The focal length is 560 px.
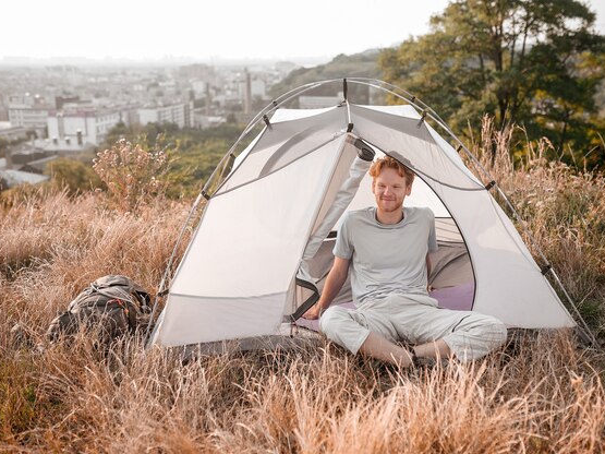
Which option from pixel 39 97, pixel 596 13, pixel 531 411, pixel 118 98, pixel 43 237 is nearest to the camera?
pixel 531 411

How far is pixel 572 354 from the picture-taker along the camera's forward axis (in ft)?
7.79

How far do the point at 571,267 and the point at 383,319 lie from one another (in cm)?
146

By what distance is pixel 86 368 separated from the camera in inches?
89.6

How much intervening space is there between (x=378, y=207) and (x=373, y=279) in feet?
1.23

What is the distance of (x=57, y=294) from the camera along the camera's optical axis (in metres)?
3.18

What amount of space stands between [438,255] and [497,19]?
16438 millimetres

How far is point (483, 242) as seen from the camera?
2.85m

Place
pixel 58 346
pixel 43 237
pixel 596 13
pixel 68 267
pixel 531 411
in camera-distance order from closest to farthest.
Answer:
pixel 531 411 → pixel 58 346 → pixel 68 267 → pixel 43 237 → pixel 596 13

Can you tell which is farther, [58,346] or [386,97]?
[386,97]

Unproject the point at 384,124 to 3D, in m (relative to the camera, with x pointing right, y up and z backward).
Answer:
(0.42, 0.52, -2.84)

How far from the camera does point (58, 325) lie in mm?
2759

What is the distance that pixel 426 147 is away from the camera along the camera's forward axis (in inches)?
112

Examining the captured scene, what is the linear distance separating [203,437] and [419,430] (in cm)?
75

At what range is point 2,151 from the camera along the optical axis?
31221 mm

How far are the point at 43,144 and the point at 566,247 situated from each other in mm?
39889

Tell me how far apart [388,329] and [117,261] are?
200 cm

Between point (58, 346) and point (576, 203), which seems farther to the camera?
point (576, 203)

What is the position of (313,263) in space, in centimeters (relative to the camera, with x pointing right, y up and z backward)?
(7, -24, -374)

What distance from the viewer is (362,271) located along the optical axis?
2936 millimetres

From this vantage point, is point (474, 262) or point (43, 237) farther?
point (43, 237)

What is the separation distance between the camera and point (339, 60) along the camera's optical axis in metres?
36.5

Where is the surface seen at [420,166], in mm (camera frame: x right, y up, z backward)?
(587, 302, -2783)
